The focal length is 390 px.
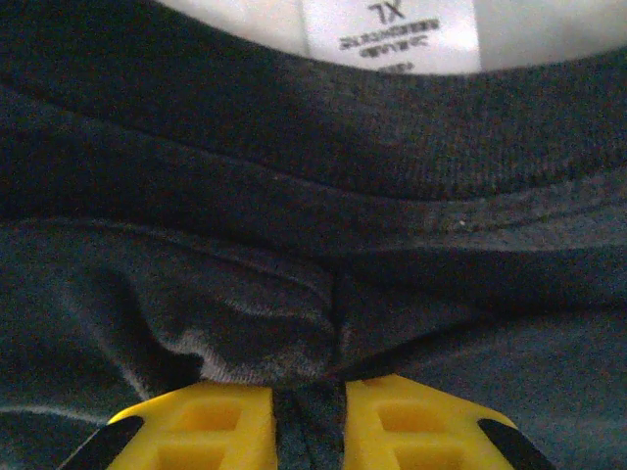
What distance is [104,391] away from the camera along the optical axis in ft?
0.29

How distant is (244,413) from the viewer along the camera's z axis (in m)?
0.07

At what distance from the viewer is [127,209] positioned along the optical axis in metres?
0.08

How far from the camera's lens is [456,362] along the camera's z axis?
0.09 m

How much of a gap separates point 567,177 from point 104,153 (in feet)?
0.32

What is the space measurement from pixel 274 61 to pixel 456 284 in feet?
0.20

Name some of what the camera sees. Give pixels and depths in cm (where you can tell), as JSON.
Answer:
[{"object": "neck label", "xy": [390, 29]}, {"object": "black t-shirt", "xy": [294, 196], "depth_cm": 8.1}]

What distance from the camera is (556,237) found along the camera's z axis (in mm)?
81

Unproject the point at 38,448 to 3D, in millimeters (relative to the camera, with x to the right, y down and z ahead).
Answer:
(-69, 54, 98)

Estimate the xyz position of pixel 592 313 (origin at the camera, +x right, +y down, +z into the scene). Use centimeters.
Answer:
(6.7, 1.8, 9.0)

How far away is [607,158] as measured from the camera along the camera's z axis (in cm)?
7.8

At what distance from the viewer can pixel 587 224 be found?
80 millimetres

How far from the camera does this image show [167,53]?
0.08 metres

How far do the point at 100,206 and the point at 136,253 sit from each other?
0.046ft

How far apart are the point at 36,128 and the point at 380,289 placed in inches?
3.15
